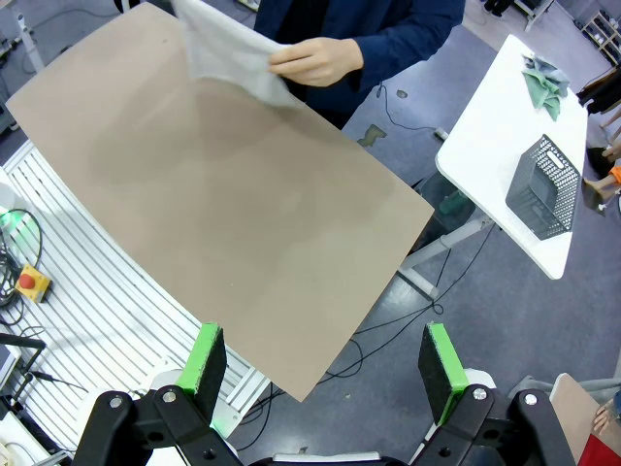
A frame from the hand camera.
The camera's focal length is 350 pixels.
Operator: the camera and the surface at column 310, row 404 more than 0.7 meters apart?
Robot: Yes.
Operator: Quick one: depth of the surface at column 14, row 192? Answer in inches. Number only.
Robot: 30.3
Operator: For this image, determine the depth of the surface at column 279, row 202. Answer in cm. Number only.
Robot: 81.3
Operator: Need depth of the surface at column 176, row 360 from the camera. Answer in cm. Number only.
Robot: 78.0
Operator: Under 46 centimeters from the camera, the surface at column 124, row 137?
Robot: No.
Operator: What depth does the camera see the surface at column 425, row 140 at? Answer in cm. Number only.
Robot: 215.3
